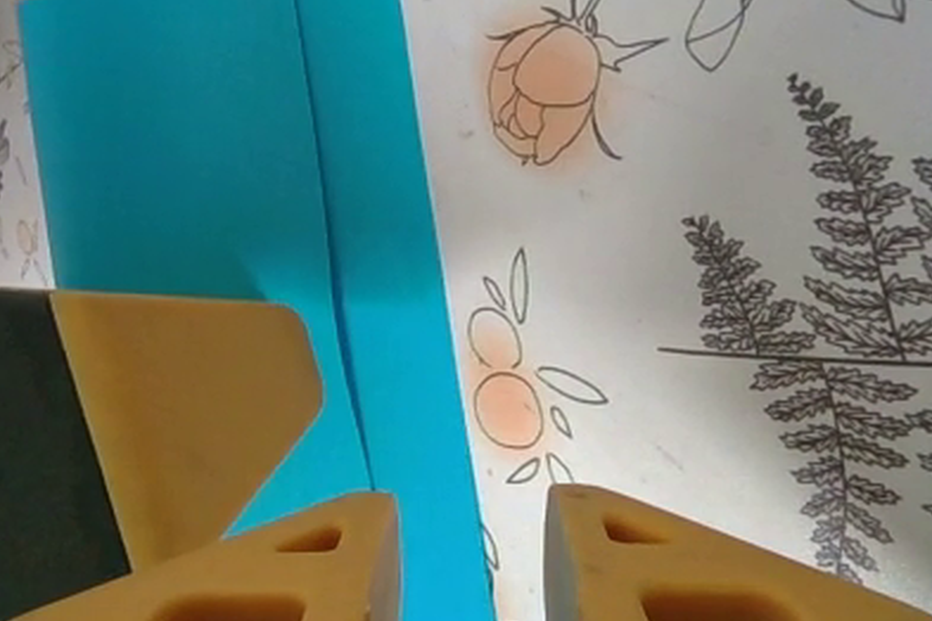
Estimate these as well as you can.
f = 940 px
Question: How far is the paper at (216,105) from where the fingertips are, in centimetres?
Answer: roughly 10 cm

